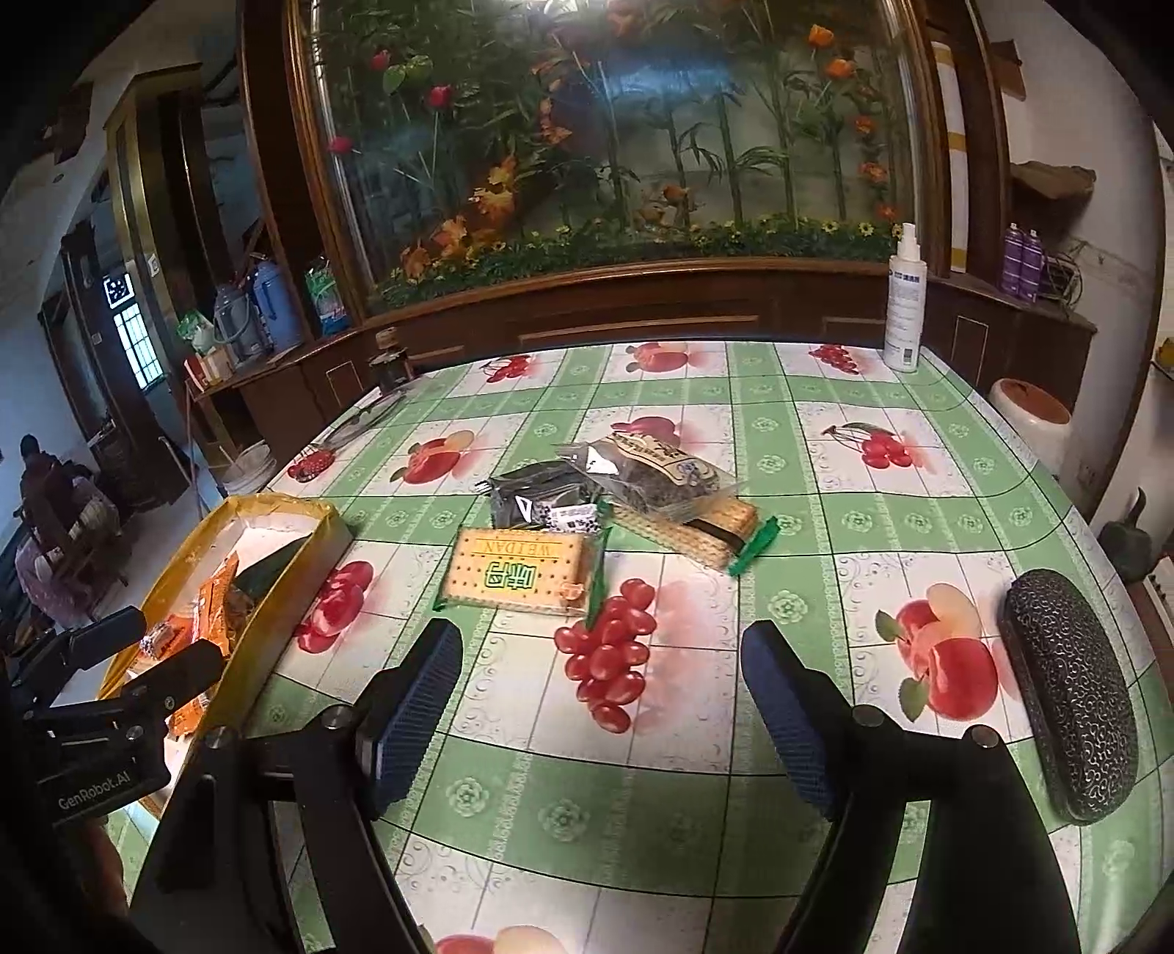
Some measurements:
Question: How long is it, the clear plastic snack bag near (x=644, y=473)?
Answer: 89 millimetres.

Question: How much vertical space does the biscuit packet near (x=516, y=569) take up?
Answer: 30 millimetres.

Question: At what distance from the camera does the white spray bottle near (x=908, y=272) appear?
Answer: 348 millimetres.

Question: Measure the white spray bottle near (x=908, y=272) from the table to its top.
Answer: 157 millimetres.

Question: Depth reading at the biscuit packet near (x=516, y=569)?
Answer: 254 millimetres.

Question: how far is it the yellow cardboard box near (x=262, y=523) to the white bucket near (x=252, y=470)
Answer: 1645 millimetres.

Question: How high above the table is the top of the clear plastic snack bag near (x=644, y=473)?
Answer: 60 millimetres.

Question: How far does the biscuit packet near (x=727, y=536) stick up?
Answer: 20 millimetres.

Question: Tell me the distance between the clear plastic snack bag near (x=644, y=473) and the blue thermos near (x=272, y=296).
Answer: 1669 millimetres.

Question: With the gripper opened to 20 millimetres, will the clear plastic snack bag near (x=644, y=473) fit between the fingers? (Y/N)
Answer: N.

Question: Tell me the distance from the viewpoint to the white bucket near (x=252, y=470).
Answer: 1521 millimetres.

